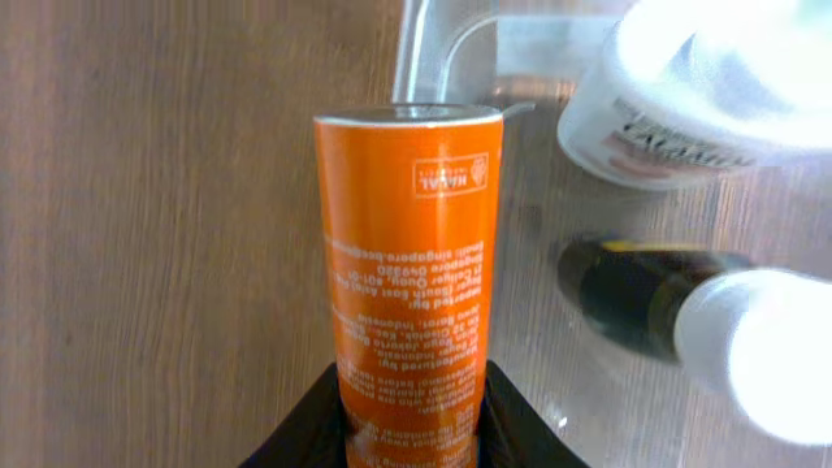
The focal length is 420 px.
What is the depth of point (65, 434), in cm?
26.5
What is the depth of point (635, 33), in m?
0.096
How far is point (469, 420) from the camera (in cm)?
7.6
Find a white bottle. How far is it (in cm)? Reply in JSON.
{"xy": [700, 103], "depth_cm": 9.2}
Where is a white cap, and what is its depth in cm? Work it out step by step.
Position in the image: (752, 333)
Edge pixels: (753, 271), (753, 421)
Apparent size = 421 - 271 = 150 px
Real size ≈ 3.2 cm
Distance from the camera = focal length * real size / apparent size = 420 * 3.2 / 150 = 9.0 cm
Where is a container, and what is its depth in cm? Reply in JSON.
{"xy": [408, 156], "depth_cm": 5.8}
